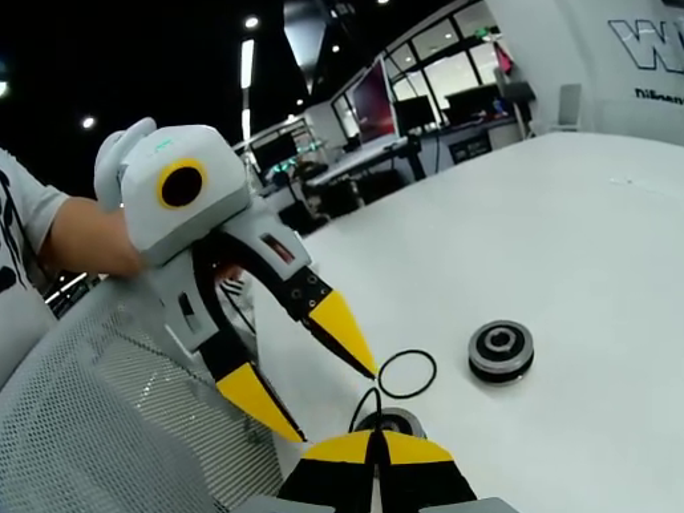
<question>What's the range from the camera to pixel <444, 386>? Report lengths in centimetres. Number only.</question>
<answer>15.7</answer>
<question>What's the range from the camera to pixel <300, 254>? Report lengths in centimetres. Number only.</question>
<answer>15.9</answer>
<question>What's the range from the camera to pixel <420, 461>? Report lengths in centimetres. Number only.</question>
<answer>6.7</answer>
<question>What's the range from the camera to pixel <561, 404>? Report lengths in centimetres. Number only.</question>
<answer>10.3</answer>
